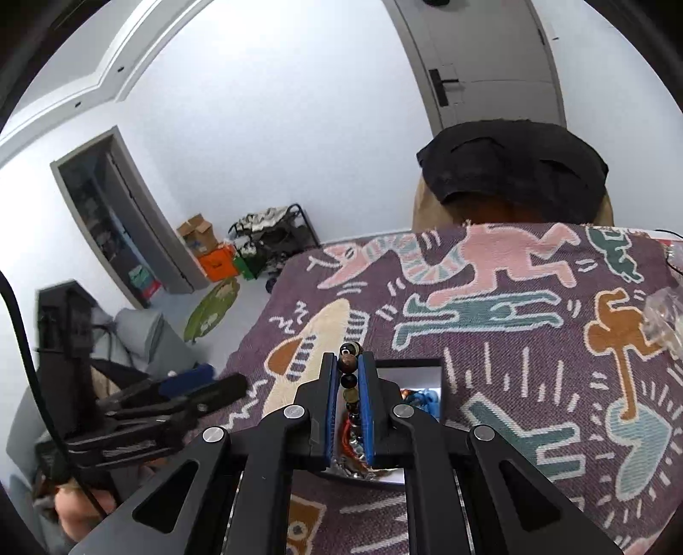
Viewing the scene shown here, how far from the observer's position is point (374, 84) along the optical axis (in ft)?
3.741

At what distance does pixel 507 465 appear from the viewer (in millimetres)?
48

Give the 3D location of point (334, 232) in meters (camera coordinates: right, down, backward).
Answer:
(-0.082, -0.462, -1.949)

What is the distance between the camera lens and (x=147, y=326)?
3.777 ft

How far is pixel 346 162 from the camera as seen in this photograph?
1.533 meters

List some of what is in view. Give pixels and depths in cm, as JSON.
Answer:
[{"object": "box", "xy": [423, 370], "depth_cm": 23.1}]

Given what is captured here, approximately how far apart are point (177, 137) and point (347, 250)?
218.7 centimetres

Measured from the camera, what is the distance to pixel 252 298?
198.2 cm

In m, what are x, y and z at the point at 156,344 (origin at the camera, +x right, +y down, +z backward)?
(-1.054, 0.279, -1.175)

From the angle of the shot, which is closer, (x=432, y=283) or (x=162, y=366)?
(x=432, y=283)

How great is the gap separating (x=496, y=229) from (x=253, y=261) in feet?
6.734

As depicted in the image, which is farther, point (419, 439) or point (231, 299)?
point (231, 299)

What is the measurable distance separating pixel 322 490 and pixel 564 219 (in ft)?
2.029

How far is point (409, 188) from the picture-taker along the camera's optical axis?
61.16 inches

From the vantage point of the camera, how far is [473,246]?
37.4cm

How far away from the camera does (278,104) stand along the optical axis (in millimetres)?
1333

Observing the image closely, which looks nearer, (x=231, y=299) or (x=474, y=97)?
(x=474, y=97)

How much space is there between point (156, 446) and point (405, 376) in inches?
8.60
